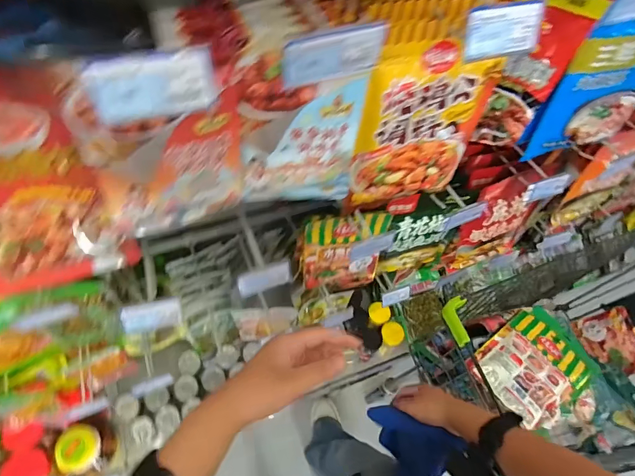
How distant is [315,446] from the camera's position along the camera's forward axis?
1140 mm

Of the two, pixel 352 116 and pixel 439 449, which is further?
pixel 439 449

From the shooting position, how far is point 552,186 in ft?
2.363

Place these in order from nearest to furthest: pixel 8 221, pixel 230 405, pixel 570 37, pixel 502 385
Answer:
pixel 230 405, pixel 8 221, pixel 570 37, pixel 502 385

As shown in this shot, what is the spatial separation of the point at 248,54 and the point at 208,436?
334 millimetres

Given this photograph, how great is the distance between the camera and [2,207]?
346 millimetres

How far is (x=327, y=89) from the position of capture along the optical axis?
0.376 metres

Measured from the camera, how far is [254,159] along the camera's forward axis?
43.5cm

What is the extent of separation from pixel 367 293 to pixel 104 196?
1088 millimetres

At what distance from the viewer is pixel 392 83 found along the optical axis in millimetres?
413

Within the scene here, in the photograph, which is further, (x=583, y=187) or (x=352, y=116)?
(x=583, y=187)

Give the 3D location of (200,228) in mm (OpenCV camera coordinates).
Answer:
(-315, -25, 1011)

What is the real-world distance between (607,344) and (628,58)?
73.3cm

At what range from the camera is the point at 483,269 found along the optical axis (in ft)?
4.481

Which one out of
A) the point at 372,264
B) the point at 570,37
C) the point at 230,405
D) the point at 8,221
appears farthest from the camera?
the point at 372,264

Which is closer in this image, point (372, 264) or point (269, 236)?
point (372, 264)

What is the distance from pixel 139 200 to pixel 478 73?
404 mm

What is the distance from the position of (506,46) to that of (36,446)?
1309mm

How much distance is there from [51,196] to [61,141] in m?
0.059

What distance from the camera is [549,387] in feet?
2.337

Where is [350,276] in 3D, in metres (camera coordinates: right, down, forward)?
(0.071, 0.083, 0.835)

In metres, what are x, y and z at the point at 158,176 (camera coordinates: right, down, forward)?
(-0.164, -0.063, 0.385)

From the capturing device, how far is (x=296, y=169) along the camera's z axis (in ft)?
1.460
